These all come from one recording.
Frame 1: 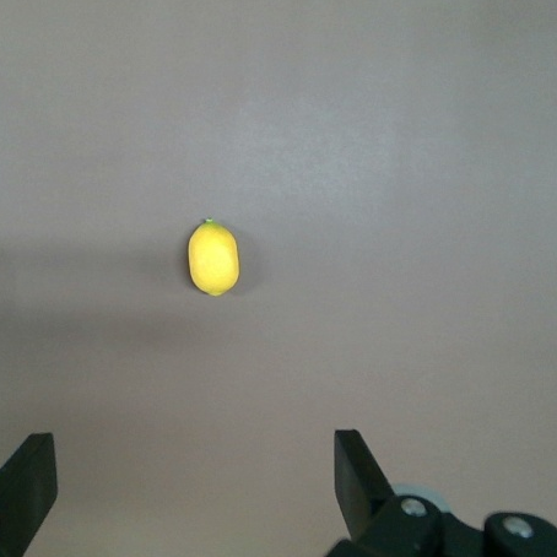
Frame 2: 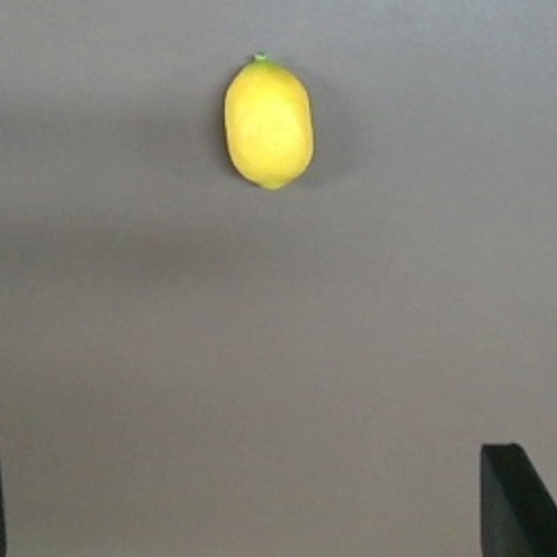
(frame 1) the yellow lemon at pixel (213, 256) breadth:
0.061 m
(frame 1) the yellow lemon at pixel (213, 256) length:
0.091 m
